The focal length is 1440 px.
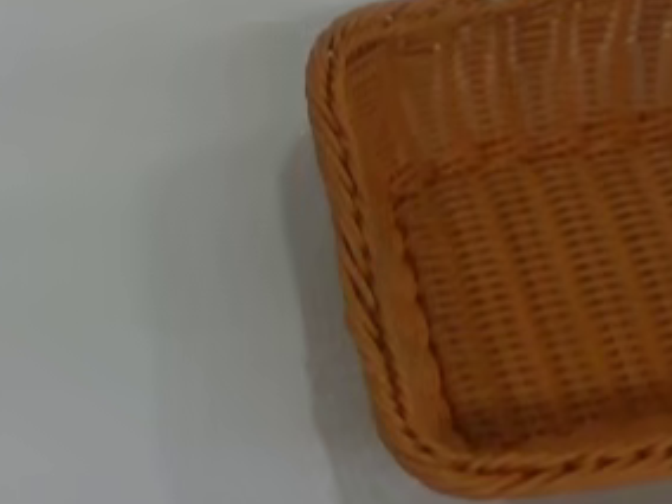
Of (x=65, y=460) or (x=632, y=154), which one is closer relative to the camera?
(x=65, y=460)

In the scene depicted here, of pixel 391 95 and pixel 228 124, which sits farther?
pixel 228 124

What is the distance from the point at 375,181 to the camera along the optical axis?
60.1 centimetres

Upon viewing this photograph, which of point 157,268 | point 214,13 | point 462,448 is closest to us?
point 462,448

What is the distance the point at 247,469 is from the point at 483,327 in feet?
0.37

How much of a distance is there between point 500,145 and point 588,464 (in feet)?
0.59

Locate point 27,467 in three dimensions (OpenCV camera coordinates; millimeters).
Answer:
(-122, 86, 571)

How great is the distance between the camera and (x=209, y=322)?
60.0 centimetres

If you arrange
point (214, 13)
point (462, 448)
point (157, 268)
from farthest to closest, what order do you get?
point (214, 13)
point (157, 268)
point (462, 448)

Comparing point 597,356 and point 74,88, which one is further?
point 74,88

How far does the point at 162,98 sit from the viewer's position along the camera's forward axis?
0.65 m

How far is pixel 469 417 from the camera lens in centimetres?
57.2

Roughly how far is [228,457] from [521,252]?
14.8 centimetres

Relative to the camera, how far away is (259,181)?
0.63 metres

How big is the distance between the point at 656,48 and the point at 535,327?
12.7cm

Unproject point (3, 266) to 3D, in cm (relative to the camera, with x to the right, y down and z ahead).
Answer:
(-14.0, 0.6, 60.8)

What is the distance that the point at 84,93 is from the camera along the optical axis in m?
0.65

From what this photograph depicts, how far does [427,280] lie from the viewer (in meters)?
0.60

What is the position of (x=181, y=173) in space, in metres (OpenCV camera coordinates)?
(-0.067, -0.034, 0.629)

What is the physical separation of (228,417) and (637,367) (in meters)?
0.17

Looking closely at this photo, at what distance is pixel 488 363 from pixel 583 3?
0.486ft

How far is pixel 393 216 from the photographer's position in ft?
2.00

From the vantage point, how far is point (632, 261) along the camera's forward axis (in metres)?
0.60
